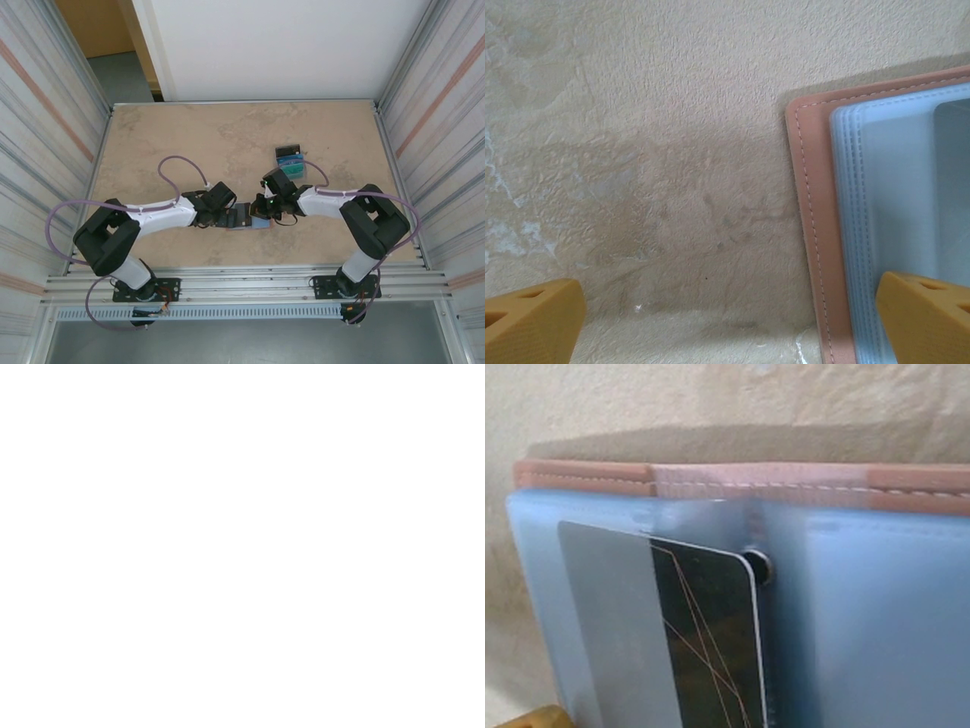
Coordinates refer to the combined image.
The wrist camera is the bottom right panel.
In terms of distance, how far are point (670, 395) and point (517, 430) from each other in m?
0.058

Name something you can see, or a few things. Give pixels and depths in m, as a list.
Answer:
- dark-faced credit card (687, 669): 0.107 m

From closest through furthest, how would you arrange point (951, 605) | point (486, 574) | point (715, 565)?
point (951, 605) < point (715, 565) < point (486, 574)

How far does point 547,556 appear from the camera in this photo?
5.24 inches

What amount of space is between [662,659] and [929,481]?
6.0 centimetres

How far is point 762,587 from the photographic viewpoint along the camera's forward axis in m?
0.097

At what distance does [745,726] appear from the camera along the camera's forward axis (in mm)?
101

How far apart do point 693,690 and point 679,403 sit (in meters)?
0.054

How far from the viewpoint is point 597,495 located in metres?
0.126

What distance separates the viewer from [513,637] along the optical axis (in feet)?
0.598

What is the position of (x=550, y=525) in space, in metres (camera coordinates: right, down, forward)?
(-0.038, -0.004, 0.129)

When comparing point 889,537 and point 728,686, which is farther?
point 728,686

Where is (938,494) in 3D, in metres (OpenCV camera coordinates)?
(0.029, -0.007, 0.079)

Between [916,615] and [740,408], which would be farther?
[740,408]

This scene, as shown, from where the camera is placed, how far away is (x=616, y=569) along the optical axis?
115 millimetres

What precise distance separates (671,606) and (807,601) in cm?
2.7

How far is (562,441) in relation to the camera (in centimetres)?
14.0

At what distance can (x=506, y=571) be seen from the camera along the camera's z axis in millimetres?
175
